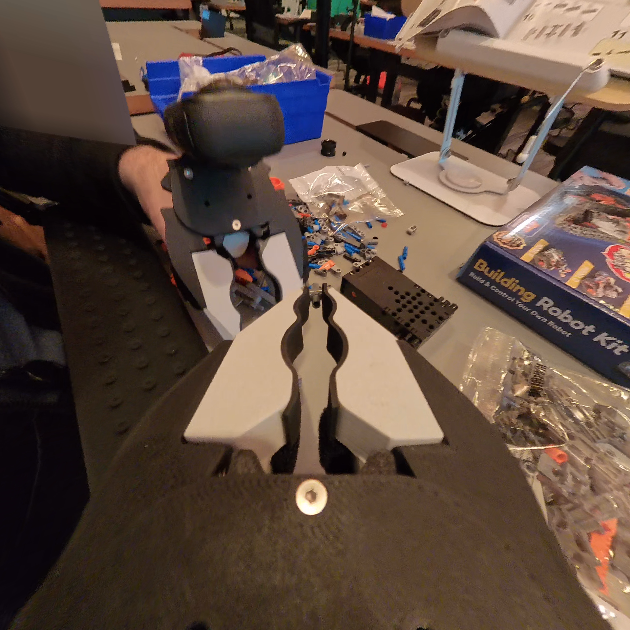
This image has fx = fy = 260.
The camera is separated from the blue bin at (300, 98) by 48.6 centimeters.
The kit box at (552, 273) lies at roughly 25.1 centimeters from the camera.
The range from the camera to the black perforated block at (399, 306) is 26.2 centimeters.
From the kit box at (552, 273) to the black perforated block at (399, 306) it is 14.5 centimeters.
